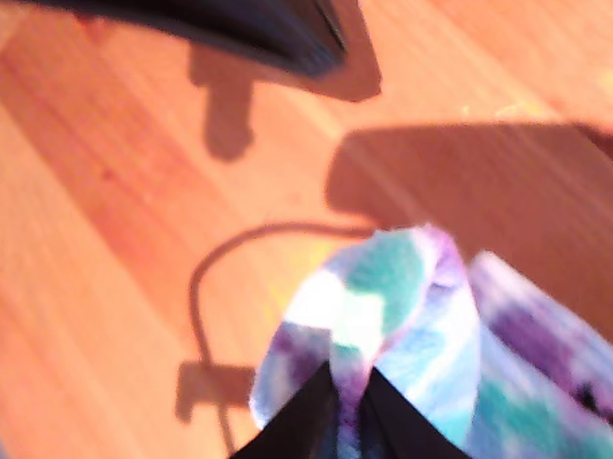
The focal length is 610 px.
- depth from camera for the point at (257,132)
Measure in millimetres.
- 217 millimetres
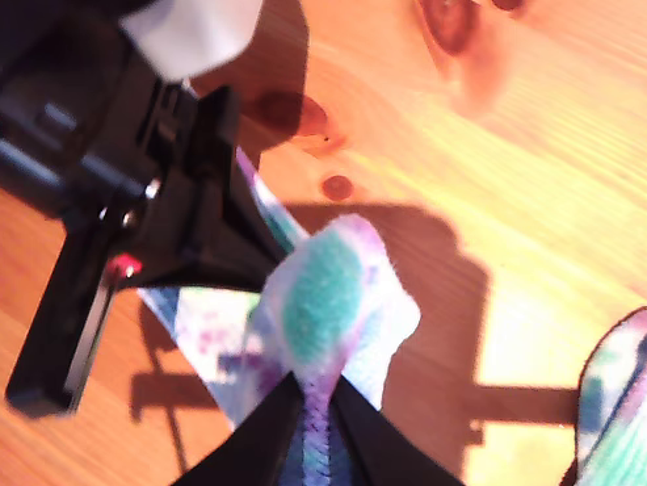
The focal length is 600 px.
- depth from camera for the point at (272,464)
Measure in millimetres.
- 88 millimetres
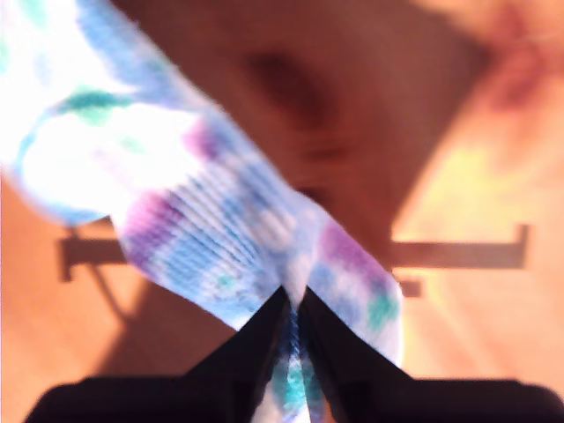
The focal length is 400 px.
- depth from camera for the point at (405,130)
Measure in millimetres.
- 150 millimetres
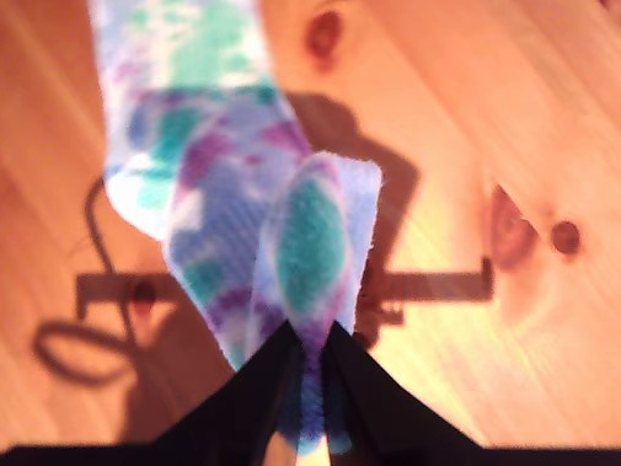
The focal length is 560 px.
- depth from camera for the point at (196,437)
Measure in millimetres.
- 80 millimetres
